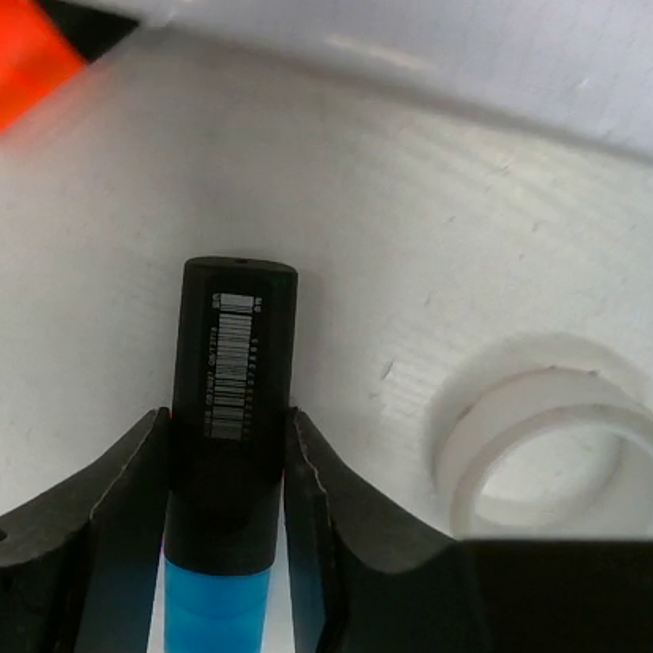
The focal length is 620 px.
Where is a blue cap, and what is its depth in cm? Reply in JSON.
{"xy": [216, 612], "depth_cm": 14.8}
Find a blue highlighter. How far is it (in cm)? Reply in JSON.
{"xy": [238, 302], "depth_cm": 12.6}
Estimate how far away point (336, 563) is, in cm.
6.2
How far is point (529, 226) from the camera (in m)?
0.128
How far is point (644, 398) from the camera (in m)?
0.140
